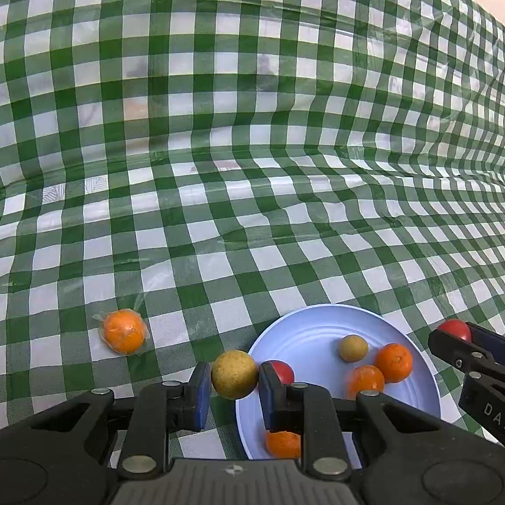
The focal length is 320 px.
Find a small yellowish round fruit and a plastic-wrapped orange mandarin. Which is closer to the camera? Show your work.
Small yellowish round fruit: pixel (352, 348), depth ≈ 28.4 cm
Plastic-wrapped orange mandarin: pixel (124, 331), depth ≈ 25.7 cm
Compare the depths: 25.7 < 28.4
Closer: plastic-wrapped orange mandarin
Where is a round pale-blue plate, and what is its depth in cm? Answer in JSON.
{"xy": [314, 323], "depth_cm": 30.4}
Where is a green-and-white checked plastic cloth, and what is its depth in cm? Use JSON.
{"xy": [201, 196], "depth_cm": 39.3}
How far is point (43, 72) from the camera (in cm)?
27.4
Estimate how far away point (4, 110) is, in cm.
28.3
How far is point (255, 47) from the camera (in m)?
0.352
